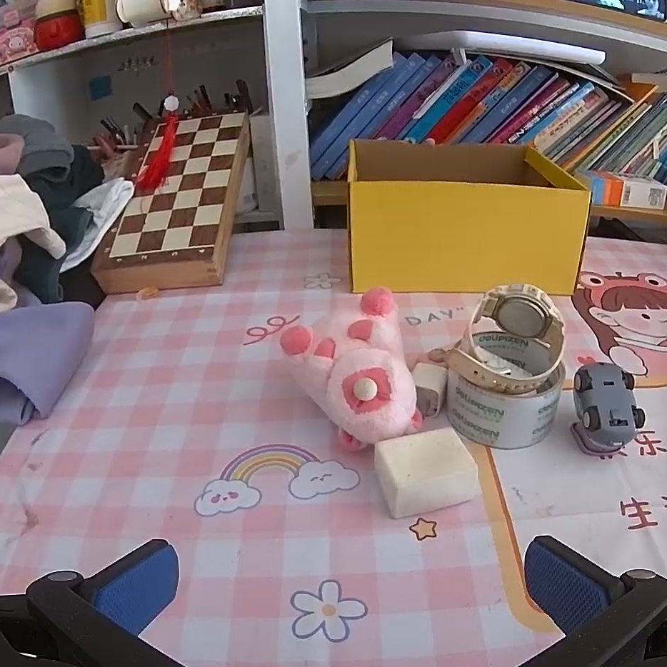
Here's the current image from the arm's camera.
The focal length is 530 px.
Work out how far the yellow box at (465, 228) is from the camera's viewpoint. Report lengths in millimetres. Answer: Depth: 480mm.
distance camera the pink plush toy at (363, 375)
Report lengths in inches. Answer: It's 12.8in away.
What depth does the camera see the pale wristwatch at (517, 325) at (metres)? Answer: I'd say 0.368m.
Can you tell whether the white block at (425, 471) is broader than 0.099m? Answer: Nope.
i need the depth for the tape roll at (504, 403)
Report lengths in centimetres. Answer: Depth: 33.3cm.
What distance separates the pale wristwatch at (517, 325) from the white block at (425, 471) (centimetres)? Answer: Just about 13.8cm.
